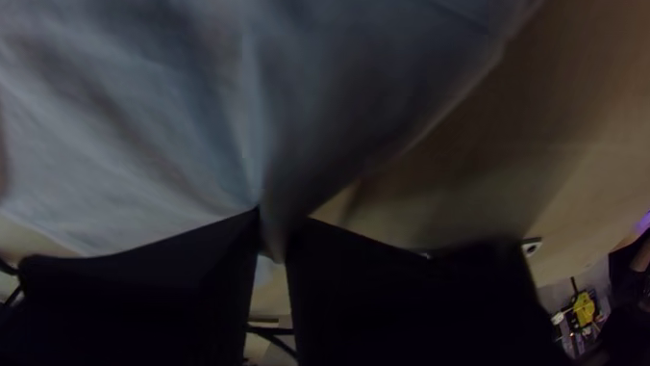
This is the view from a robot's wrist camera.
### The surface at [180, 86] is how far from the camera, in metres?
0.072 m from the camera.

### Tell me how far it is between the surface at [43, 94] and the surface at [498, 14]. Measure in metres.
roughly 0.127 m

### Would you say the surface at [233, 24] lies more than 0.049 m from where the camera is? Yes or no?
Yes.

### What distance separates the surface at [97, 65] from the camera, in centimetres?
Depth: 6.4 cm.

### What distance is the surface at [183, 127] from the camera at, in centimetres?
About 8.2 cm from the camera.

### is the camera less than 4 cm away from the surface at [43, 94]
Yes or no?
No.

